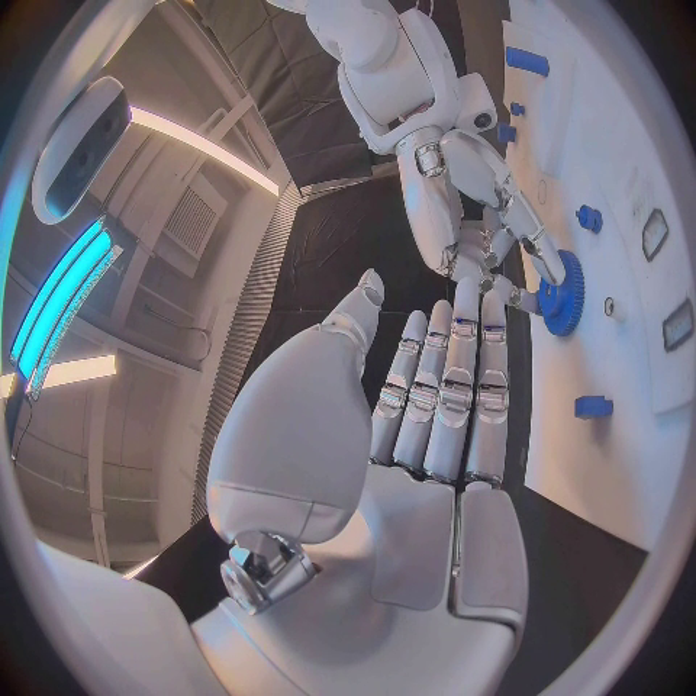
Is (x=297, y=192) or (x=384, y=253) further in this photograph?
(x=297, y=192)

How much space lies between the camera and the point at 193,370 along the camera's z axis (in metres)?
1.284

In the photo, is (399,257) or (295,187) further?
(295,187)

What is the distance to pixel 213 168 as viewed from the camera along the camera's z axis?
4.432 ft

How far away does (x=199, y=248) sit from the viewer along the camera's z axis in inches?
54.59

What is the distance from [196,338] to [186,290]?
0.366 meters

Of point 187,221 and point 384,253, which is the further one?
point 187,221

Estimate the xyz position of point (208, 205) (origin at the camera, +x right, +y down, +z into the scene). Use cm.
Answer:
(-134.0, -108.6, 138.2)

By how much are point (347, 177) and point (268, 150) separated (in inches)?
66.95

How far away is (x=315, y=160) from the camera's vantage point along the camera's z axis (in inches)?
40.66

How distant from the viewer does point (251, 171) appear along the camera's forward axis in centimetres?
130.3

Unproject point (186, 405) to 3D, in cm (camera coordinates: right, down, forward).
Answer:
(-129.5, 35.0, 121.4)

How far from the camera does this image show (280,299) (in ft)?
3.650

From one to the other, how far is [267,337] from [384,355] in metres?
0.707

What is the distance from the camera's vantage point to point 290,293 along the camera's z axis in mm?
1075

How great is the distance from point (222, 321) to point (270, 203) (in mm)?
1003

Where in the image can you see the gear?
(557, 293)

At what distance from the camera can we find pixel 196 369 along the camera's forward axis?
4.244ft
